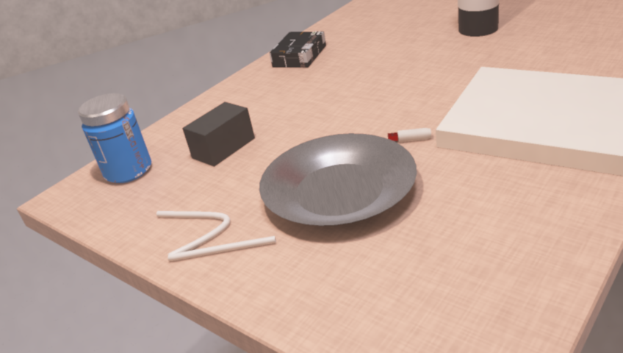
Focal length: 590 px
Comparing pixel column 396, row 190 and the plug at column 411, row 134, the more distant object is the plug at column 411, row 134.
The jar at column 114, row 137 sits 0.667 m from the camera.
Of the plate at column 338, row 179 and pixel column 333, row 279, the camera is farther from the plate at column 338, row 179.
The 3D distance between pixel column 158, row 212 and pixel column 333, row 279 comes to 0.223 m.
